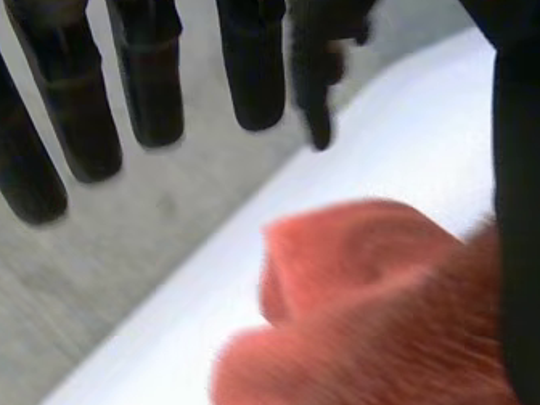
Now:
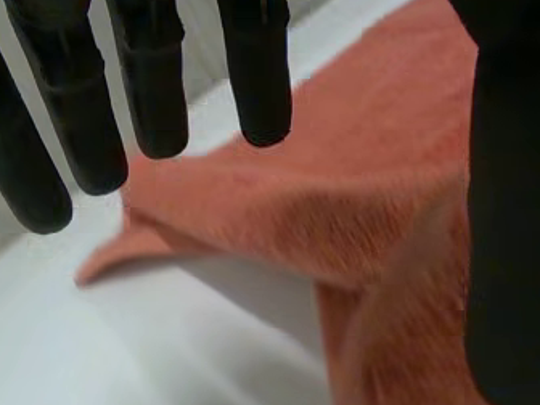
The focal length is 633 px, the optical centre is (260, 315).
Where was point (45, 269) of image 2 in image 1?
out of view
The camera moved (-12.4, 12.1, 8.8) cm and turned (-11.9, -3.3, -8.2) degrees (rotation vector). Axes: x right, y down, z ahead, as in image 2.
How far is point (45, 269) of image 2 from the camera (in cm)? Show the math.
Match in image 1: out of view, so can't triangulate
Depth by eye: about 50.1 cm
